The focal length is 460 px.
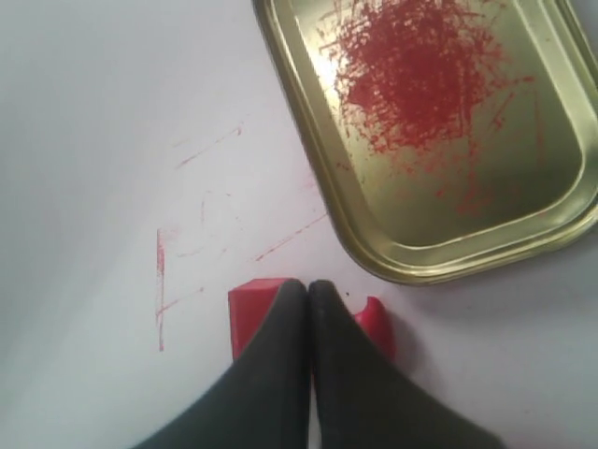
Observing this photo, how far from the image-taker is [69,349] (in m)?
0.225

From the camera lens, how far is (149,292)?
0.663ft

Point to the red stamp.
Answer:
[248, 313]

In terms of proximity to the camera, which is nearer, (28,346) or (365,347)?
(365,347)

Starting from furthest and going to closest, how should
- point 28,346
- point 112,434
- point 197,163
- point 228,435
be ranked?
1. point 28,346
2. point 112,434
3. point 197,163
4. point 228,435

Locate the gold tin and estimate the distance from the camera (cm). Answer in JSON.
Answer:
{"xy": [439, 122], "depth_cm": 14.6}

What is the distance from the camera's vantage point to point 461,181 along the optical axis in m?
0.143

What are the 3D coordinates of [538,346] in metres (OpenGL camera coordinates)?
(0.071, -0.042, -0.137)

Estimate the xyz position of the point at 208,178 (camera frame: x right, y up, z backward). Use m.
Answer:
(-0.036, 0.011, -0.187)

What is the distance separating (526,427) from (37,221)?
22.7cm

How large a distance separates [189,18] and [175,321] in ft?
0.414

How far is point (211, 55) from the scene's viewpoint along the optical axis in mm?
185

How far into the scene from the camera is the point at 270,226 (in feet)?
0.576

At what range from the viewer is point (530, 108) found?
0.135 m

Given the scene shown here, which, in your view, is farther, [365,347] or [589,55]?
[589,55]

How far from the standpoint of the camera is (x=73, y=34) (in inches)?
8.65

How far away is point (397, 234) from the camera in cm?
15.2

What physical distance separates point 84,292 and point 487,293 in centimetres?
17.7
